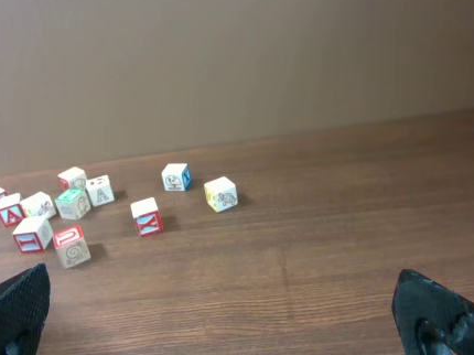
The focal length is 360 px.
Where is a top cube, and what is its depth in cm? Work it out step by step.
Position in the image: (176, 171)
Opposite edges: (162, 176), (190, 176)
Apparent span = 190 - 162 = 28 px
Physical span: about 3.9 cm
Distance from the camera = focal length * physical span / apparent span = 360 * 3.9 / 28 = 50.1 cm
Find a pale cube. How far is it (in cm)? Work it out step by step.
Position in the image: (72, 201)
Opposite edges: (56, 203), (88, 203)
Apparent span = 88 - 56 = 32 px
Physical span: about 4.1 cm
Distance from the camera = focal length * physical span / apparent span = 360 * 4.1 / 32 = 46.1 cm
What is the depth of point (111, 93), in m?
0.597
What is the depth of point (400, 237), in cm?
36.8
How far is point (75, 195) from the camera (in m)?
0.480
